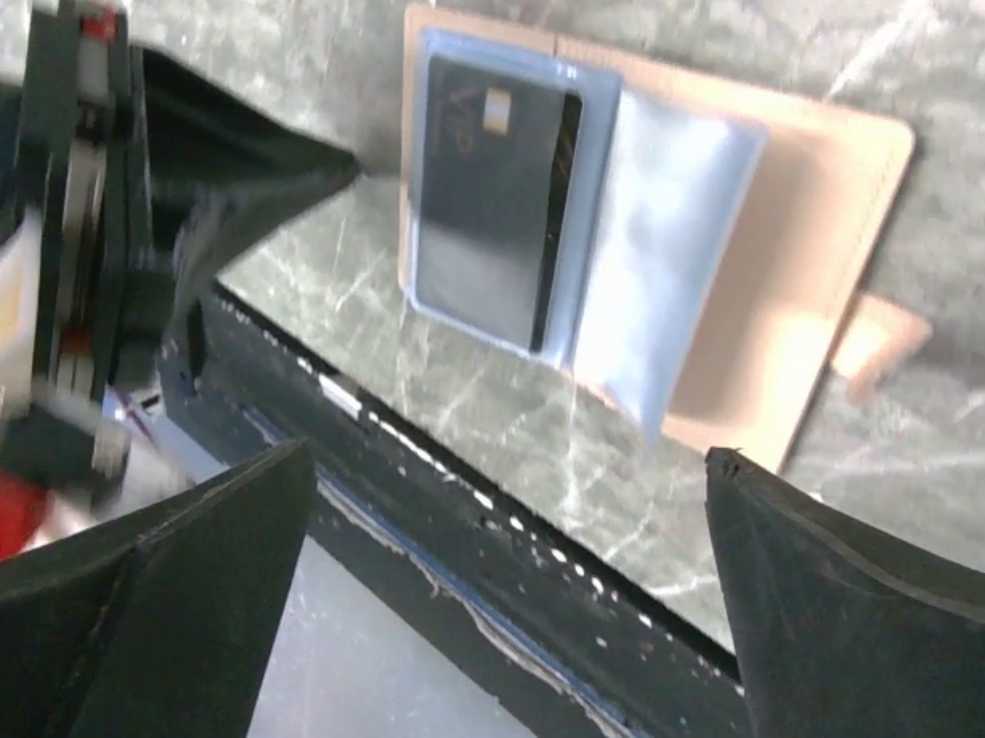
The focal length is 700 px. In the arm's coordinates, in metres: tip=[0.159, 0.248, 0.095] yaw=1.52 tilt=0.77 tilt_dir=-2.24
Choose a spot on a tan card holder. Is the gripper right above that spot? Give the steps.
Tan card holder: at (782, 307)
Going straight down, the gripper lands at: (678, 342)
Error right in the picture ≈ 0.025 m
Error up in the picture ≈ 0.014 m
Picture right, in the arm's axes = (cos(yaw), sin(yaw)) = (cos(1.52), sin(1.52)) = (0.051, 0.999)
Picture up, in the arm's axes = (-sin(yaw), cos(yaw)) = (-0.999, 0.051)
Move = error right × picture right + error up × picture up = 0.025 × (0.051, 0.999) + 0.014 × (-0.999, 0.051) = (-0.013, 0.026) m
Target = tip + move = (0.159, 0.248) + (-0.013, 0.026) = (0.146, 0.274) m
Distance to move = √((-0.013)² + 0.026²) = 0.029 m
Lined up (within 0.02 m)? 0.029 ≥ 0.02, so no
